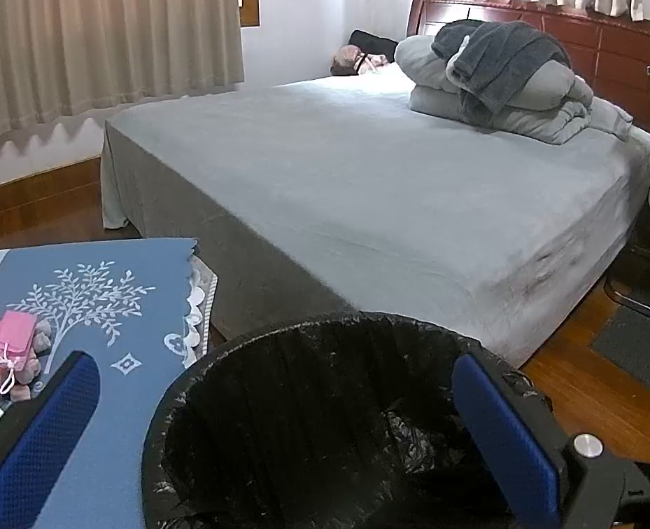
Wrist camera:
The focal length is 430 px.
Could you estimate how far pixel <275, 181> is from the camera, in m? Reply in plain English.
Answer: Maybe 0.94 meters.
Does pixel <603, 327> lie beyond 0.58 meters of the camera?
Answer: Yes.
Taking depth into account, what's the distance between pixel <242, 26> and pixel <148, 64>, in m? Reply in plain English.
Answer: Approximately 0.69 meters.
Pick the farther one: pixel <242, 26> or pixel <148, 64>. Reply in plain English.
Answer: Pixel <242, 26> is farther.
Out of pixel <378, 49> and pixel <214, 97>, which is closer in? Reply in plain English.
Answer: Pixel <214, 97> sits closer.
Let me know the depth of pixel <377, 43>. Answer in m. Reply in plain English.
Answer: It's 2.72 meters away.
